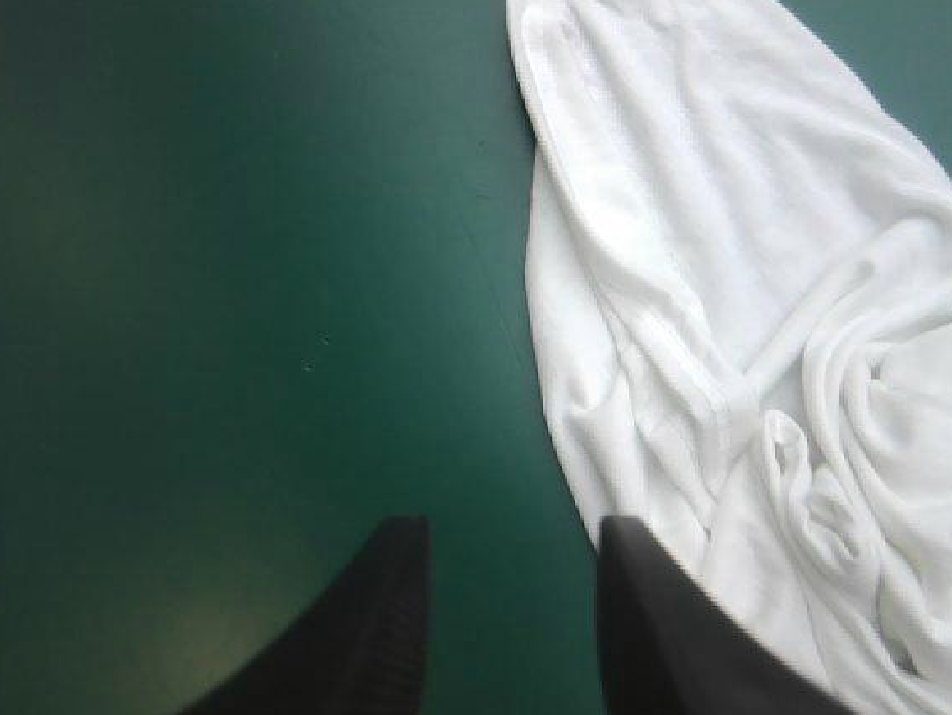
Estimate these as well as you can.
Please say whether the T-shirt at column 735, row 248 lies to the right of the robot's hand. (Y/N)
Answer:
Y
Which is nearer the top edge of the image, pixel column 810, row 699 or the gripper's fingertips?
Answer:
the gripper's fingertips
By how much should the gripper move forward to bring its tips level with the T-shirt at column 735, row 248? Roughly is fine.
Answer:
~23 cm
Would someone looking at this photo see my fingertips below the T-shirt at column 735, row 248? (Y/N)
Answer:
Y
